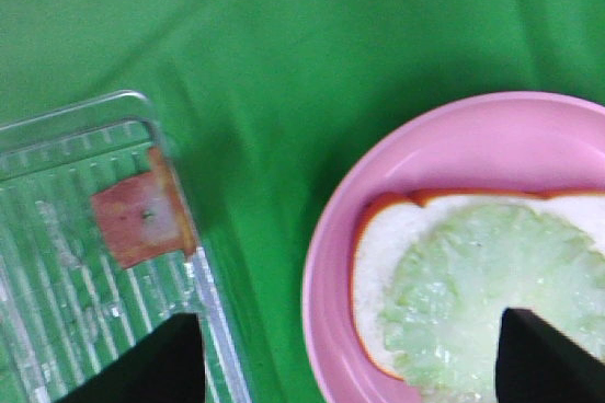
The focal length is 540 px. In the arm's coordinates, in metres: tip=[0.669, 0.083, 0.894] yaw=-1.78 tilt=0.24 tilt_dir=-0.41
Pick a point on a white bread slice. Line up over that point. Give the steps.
White bread slice: pixel (396, 220)
Where the gripper would land: (328, 238)
Error right in the image ~ 0.033 m
Error up in the image ~ 0.008 m
Image right, in the arm's axes = (cos(yaw), sin(yaw)) = (cos(-1.78), sin(-1.78)) = (-0.208, -0.978)
Image up, in the arm's axes = (-sin(yaw), cos(yaw)) = (0.978, -0.208)
Move = error right * image right + error up * image up = 0.033 * (-0.208, -0.978) + 0.008 * (0.978, -0.208) = (0.001, -0.034) m
Target = tip + move = (0.669, 0.083) + (0.001, -0.034) = (0.670, 0.049) m
Length of the move = sqrt(0.001**2 + (-0.034)**2) = 0.034 m
Lined up to begin with (within 0.02 m)? 0.034 >= 0.02, so no
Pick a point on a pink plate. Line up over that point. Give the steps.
Pink plate: pixel (505, 140)
Where the gripper would land: (328, 238)
Error right in the image ~ 0.088 m
Error up in the image ~ 0.047 m
Image right, in the arm's axes = (cos(yaw), sin(yaw)) = (cos(-1.78), sin(-1.78)) = (-0.208, -0.978)
Image up, in the arm's axes = (-sin(yaw), cos(yaw)) = (0.978, -0.208)
Move = error right * image right + error up * image up = 0.088 * (-0.208, -0.978) + 0.047 * (0.978, -0.208) = (0.028, -0.096) m
Target = tip + move = (0.669, 0.083) + (0.028, -0.096) = (0.697, -0.013) m
Length of the move = sqrt(0.028**2 + (-0.096)**2) = 0.100 m
Lined up to begin with (within 0.02 m)? 0.100 >= 0.02, so no
